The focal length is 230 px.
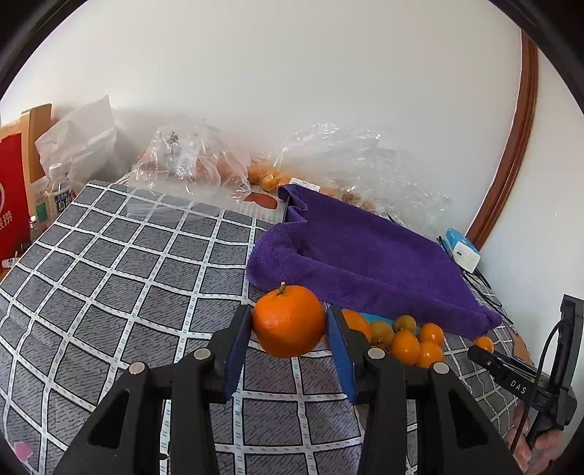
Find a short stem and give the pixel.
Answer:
(281, 288)

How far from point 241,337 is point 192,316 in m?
0.08

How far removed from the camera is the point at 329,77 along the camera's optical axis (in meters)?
0.36

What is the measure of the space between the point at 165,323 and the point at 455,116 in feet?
2.38

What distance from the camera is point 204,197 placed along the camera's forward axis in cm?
27.5

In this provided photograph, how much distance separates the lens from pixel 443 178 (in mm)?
495

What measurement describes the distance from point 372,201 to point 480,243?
0.52 metres

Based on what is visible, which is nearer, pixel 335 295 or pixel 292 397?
pixel 292 397

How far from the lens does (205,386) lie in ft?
0.20

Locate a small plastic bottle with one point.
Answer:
[58,193]

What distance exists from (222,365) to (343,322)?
5.7 centimetres

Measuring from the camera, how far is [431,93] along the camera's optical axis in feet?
1.20

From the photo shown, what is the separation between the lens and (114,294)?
0.451 ft

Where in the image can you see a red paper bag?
(12, 193)

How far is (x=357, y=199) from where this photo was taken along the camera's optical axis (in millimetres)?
426

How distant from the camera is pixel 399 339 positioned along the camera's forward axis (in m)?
0.17

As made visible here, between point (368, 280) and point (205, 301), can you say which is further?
point (368, 280)

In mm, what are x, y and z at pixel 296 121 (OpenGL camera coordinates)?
(16, 282, -420)

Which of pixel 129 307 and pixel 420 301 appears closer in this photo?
pixel 129 307

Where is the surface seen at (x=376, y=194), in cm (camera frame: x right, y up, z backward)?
(18.8, 12.6, -44.1)
